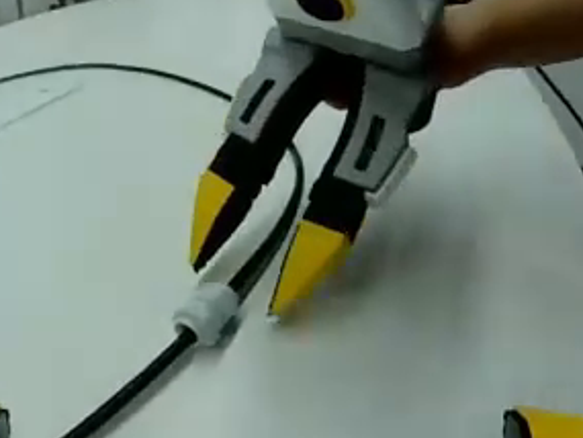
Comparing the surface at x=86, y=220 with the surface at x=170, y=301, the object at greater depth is the surface at x=86, y=220.
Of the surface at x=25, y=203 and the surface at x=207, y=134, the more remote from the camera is the surface at x=207, y=134.
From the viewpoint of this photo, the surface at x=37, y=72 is 52 cm away.
